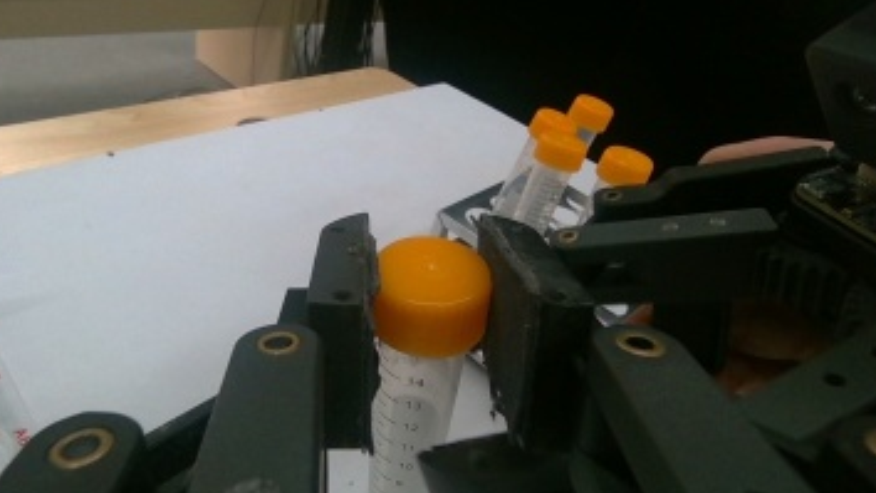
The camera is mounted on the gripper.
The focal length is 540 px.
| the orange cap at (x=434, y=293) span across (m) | 0.017 |
